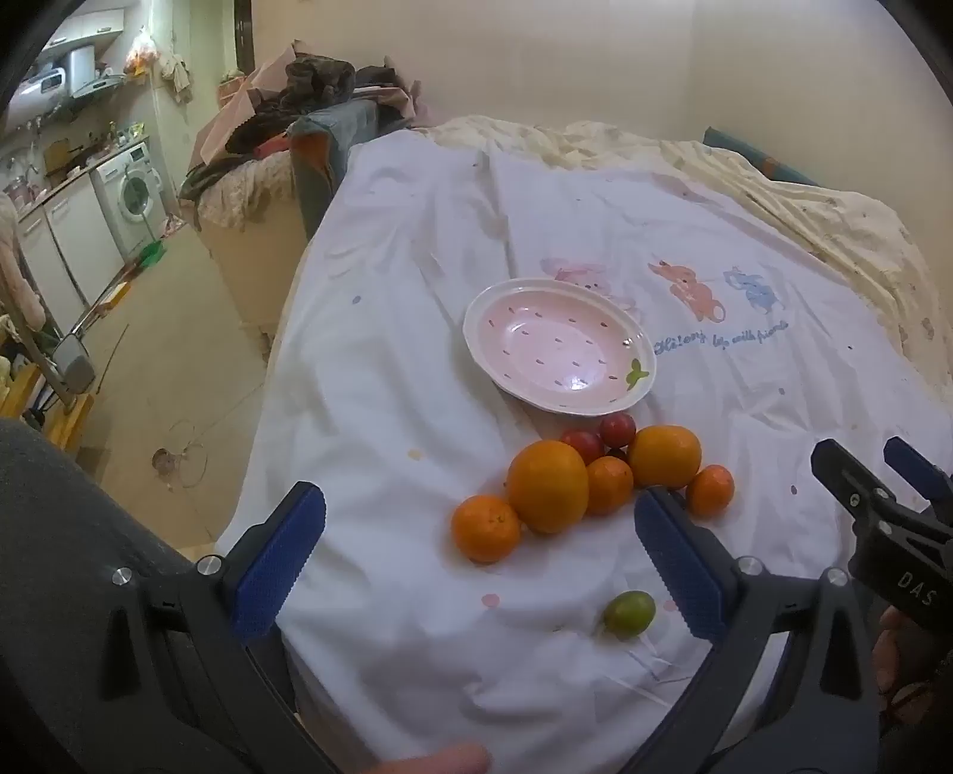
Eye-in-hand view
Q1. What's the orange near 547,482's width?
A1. 5.4 centimeters

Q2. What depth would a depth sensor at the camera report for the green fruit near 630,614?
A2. 17.6 centimeters

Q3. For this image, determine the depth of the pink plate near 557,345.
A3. 38.5 centimeters

